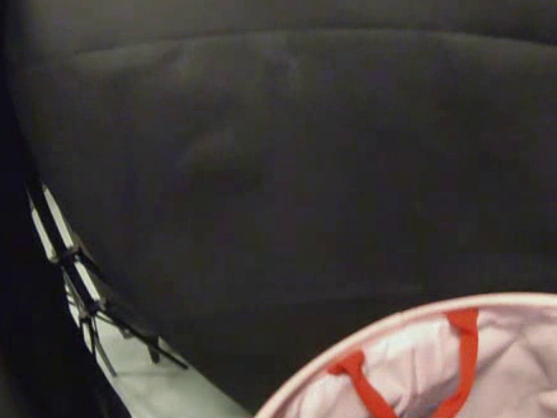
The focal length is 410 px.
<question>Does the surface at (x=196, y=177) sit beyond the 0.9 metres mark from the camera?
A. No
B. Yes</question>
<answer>A</answer>
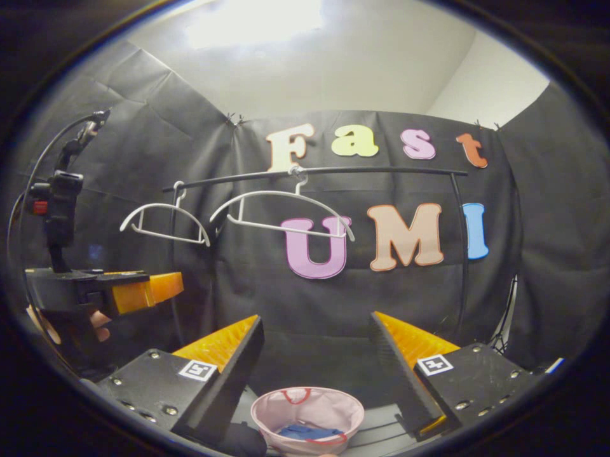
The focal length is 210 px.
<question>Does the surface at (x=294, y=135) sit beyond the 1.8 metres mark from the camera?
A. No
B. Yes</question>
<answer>A</answer>
